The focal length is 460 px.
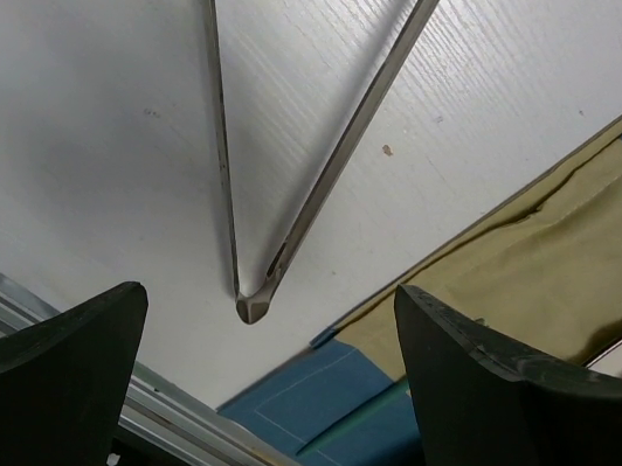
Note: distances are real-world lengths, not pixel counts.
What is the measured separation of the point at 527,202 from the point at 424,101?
3.46 inches

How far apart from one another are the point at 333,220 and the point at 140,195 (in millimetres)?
106

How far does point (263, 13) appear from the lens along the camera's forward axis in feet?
0.672

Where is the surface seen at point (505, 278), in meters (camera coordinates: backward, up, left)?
(-0.289, -0.028, -0.120)

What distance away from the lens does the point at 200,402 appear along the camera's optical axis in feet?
1.054

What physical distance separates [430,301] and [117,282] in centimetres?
20.2

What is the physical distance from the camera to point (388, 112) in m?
0.234

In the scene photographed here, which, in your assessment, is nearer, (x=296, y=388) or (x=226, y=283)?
(x=226, y=283)

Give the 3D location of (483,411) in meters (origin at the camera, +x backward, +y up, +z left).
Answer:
(-0.084, -0.033, -0.031)

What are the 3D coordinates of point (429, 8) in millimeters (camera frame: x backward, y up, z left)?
(-212, 102, -54)

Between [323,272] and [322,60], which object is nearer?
[322,60]

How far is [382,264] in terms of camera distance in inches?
10.96

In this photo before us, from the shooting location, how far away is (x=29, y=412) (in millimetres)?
82

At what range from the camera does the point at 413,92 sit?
9.07 inches

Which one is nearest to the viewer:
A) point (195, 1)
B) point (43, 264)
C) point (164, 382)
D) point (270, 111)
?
point (195, 1)

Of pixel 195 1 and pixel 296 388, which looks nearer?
pixel 195 1

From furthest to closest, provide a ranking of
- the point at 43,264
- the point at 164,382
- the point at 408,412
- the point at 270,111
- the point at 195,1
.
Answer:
the point at 408,412, the point at 164,382, the point at 43,264, the point at 270,111, the point at 195,1

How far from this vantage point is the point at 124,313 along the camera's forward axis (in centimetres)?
12.9

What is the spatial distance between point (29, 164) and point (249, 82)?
12.0 centimetres

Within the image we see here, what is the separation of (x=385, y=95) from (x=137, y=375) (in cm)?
23.7

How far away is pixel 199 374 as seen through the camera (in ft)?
1.008

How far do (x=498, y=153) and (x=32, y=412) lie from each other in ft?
0.788

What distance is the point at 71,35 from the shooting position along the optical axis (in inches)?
7.86
